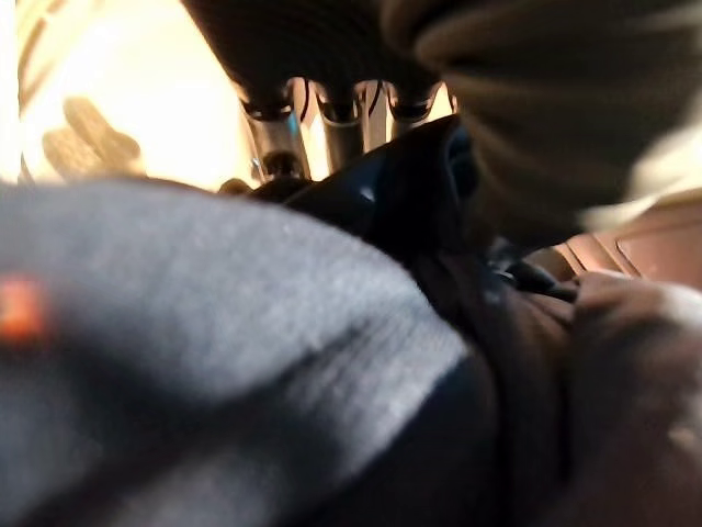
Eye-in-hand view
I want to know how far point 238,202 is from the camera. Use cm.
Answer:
The camera is 7.1 cm from point 238,202.
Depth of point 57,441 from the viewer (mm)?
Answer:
56 mm, roughly.
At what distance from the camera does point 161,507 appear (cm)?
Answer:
It's about 5.5 cm away.
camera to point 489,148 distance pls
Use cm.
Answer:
Around 6.4 cm.
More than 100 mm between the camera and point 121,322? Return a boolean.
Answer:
false
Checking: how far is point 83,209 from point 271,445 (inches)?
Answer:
~2.1 in
